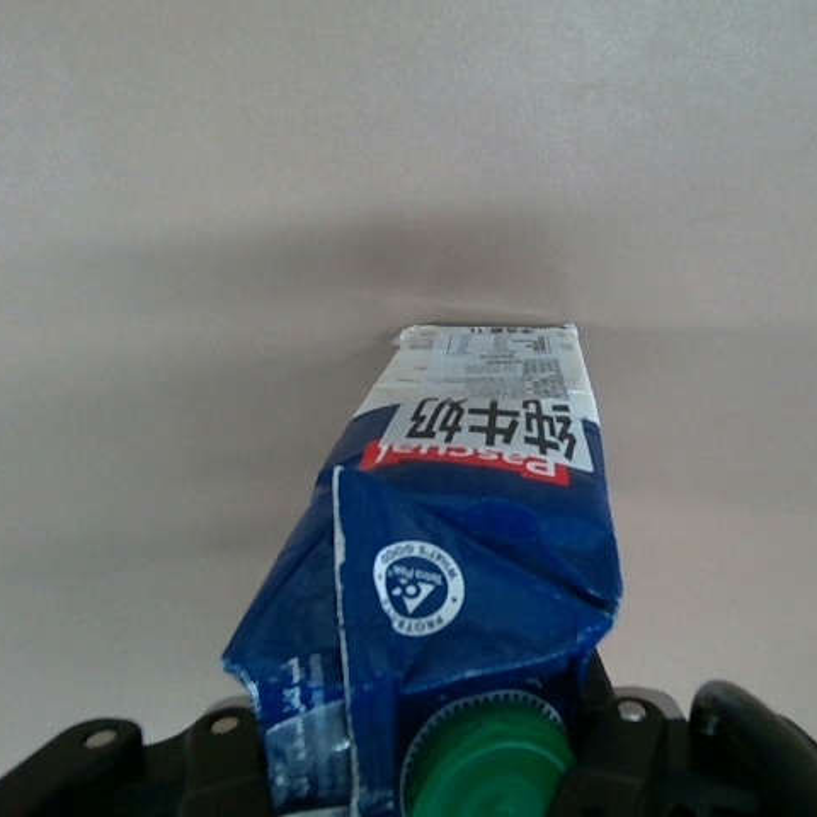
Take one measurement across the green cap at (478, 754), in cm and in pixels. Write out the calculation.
Real size: about 2.6 cm
Edges: (409, 754), (572, 754)
Size in the image = 572 - 409 = 163 px
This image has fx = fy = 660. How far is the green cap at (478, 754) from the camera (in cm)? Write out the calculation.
Depth = focal length * real size / size in the image = 660 * 2.6 / 163 = 10.5 cm
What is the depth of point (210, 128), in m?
0.255
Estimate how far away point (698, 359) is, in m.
0.289
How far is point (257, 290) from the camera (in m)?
0.278
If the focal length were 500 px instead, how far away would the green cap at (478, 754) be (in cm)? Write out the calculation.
Depth = focal length * real size / size in the image = 500 * 2.6 / 163 = 8.0 cm
